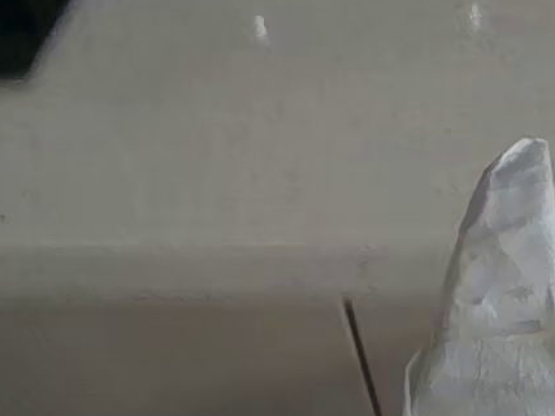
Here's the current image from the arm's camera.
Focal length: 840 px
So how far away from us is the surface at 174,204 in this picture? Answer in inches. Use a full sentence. The surface at 174,204 lies at roughly 13.8 inches from the camera.
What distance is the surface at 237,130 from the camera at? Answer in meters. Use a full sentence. The camera is separated from the surface at 237,130 by 0.368 meters.
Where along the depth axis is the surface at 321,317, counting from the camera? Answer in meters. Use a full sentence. Relative to the camera, the surface at 321,317 sits at a depth of 0.344 meters.
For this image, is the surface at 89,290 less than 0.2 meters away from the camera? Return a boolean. false
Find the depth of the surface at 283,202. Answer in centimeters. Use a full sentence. Relative to the camera, the surface at 283,202 sits at a depth of 33.9 centimeters.
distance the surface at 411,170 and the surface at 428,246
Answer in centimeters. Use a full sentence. The direct distance between the surface at 411,170 and the surface at 428,246 works out to 3.5 centimeters.
